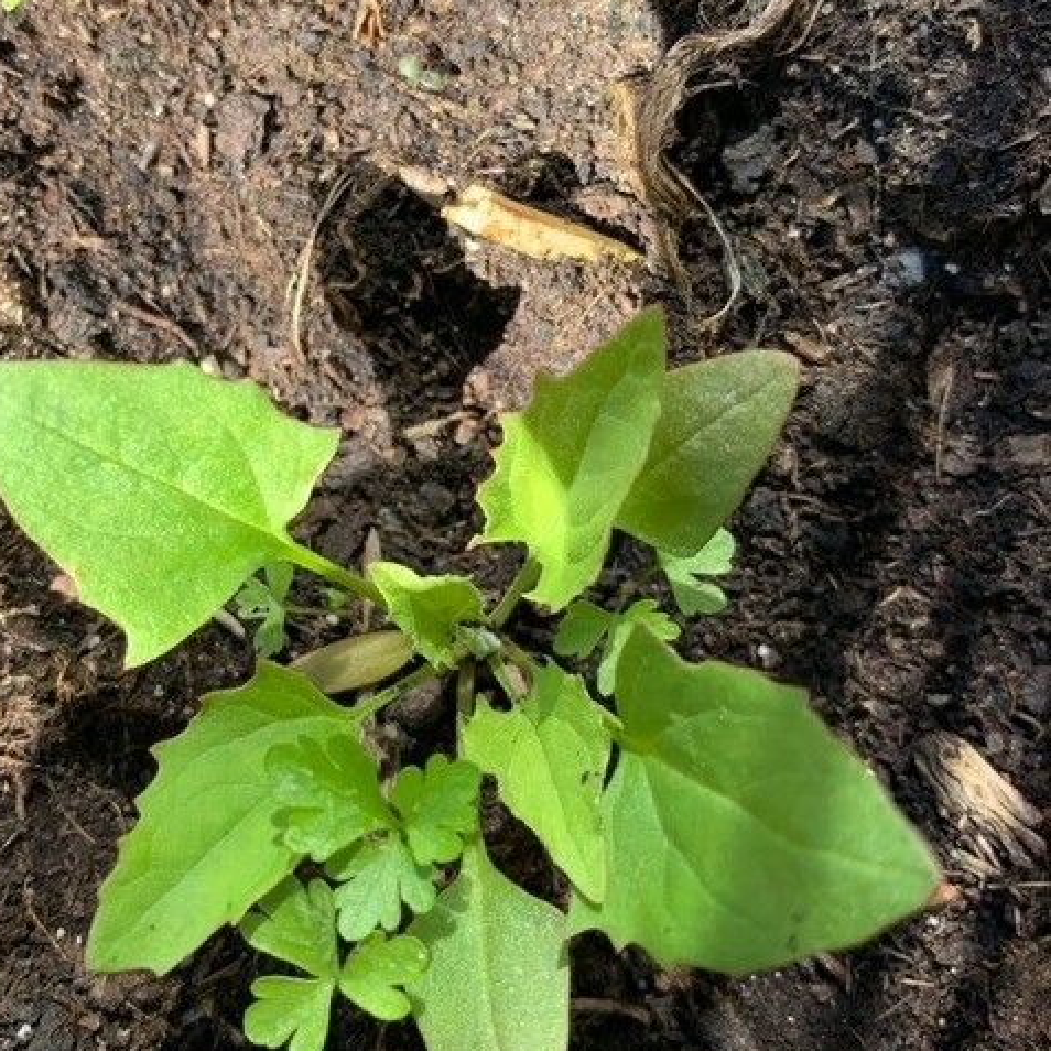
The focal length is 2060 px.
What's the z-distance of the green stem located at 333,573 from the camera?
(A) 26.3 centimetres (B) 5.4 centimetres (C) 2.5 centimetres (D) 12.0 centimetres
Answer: A
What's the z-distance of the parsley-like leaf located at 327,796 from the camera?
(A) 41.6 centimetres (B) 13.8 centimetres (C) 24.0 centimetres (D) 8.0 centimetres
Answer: C
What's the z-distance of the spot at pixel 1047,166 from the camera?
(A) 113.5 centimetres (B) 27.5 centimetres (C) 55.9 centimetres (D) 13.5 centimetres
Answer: B
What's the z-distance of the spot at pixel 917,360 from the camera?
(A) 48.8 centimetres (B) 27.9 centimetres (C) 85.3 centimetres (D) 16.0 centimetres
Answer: B
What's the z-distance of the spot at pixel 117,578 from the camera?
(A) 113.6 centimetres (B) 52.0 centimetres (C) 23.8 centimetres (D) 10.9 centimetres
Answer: C
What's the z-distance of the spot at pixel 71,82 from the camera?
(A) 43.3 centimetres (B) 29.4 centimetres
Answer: B
